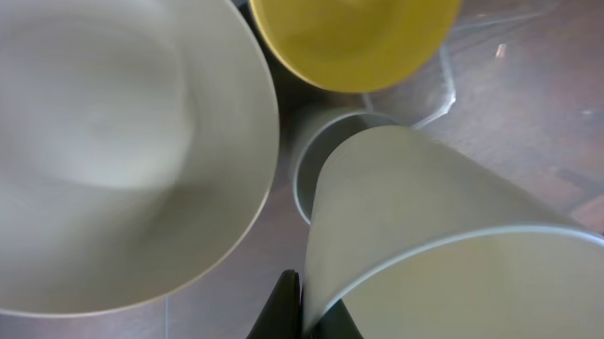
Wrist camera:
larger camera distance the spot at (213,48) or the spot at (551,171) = the spot at (551,171)
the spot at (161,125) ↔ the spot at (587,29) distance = 369 millimetres
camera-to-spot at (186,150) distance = 224 millimetres
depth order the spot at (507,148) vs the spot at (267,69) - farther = the spot at (507,148)
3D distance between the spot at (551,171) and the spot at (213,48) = 359 millimetres
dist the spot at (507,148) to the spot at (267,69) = 265 millimetres
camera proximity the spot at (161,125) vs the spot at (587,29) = the spot at (161,125)
